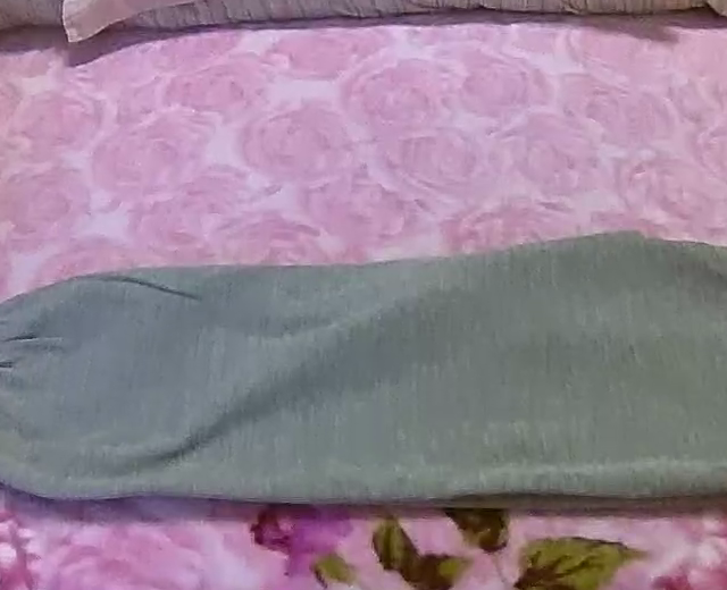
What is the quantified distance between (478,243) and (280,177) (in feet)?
0.67

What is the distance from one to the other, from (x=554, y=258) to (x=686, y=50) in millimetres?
487

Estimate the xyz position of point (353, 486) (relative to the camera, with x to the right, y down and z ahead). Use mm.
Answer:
(-7, 118, 514)

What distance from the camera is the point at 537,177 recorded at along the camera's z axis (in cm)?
76.8

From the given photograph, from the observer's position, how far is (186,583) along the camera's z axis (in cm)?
48.2

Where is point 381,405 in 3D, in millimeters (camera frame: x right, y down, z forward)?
(11, 73, 558)

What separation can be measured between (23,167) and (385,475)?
56.5cm

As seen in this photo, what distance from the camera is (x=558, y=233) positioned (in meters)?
0.71

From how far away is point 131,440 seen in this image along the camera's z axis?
54.6 cm

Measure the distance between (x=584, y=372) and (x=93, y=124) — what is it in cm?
60.9

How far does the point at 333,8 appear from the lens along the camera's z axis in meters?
0.99

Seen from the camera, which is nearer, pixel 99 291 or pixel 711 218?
pixel 99 291

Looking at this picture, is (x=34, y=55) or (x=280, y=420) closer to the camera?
(x=280, y=420)

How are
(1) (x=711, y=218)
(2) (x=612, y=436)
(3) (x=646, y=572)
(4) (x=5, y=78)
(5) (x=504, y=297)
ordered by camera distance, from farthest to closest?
(4) (x=5, y=78), (1) (x=711, y=218), (5) (x=504, y=297), (2) (x=612, y=436), (3) (x=646, y=572)

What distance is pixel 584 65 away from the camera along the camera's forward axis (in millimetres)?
918

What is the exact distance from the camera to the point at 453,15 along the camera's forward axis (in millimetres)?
1006

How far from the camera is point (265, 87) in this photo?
0.91 metres
